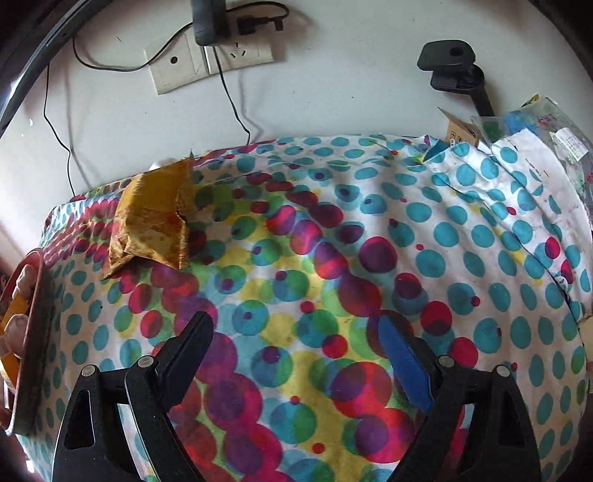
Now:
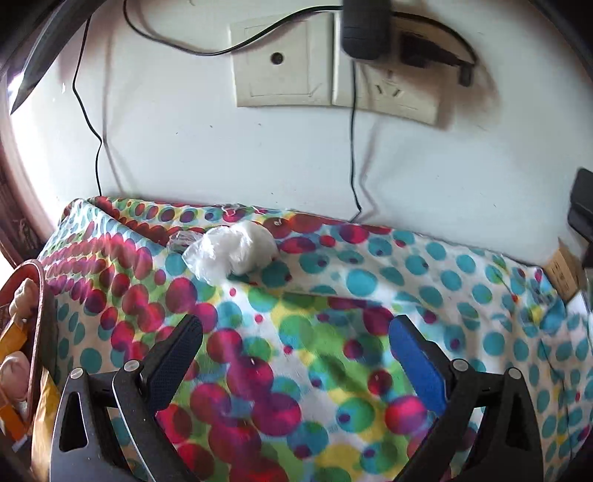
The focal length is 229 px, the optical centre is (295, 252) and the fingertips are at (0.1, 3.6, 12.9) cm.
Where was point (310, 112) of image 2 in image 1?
[200, 83]
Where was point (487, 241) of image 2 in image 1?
[361, 126]
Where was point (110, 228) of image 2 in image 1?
[88, 203]
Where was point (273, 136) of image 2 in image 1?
[183, 105]
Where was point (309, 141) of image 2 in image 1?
[204, 101]
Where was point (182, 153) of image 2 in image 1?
[129, 138]
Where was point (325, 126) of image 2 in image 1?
[211, 88]
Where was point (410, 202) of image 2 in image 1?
[281, 116]
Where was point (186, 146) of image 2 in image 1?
[131, 132]
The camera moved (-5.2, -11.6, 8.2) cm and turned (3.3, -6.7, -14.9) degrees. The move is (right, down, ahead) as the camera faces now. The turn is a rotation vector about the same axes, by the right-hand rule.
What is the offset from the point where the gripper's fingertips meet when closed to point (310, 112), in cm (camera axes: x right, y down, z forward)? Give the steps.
Same point in image 1: (200, 83)
Lens distortion: too large to triangulate
Depth by eye ≈ 16.4 cm
Right of the camera ≈ 1.2 cm
Down from the camera ≈ -11.5 cm
From the fingertips = (right, down, depth) - fingertips = (1.2, -11.5, 16.4) - (0.1, 3.6, 12.9) = (1.1, -15.1, 3.5) cm
Is that point where the fingertips would close? no
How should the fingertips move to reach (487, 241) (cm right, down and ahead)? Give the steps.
Same point in image 1: (361, 126)
Lens distortion: too large to triangulate
Depth by eye ≈ 19.3 cm
Right of the camera ≈ 22.1 cm
Down from the camera ≈ -1.3 cm
From the fingertips = (right, down, depth) - fingertips = (22.1, -1.3, 19.3) - (0.1, 3.6, 12.9) = (22.0, -4.9, 6.4) cm
Is that point where the fingertips would close? no
